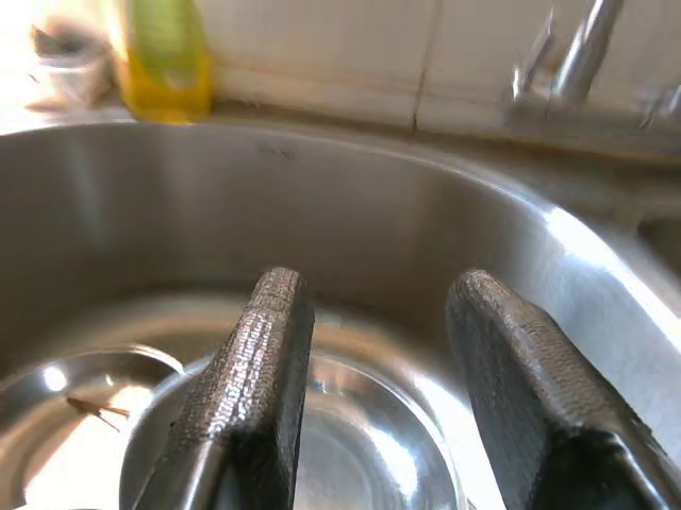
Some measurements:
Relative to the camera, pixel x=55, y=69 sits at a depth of 31.9 cm.
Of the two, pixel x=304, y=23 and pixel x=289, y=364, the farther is pixel x=304, y=23.
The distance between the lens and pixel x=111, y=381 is 35.0 cm.
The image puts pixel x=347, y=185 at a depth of 37.5 cm.
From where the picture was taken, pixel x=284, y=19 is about 36.5 cm away.
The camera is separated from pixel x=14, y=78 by 32.0 cm.
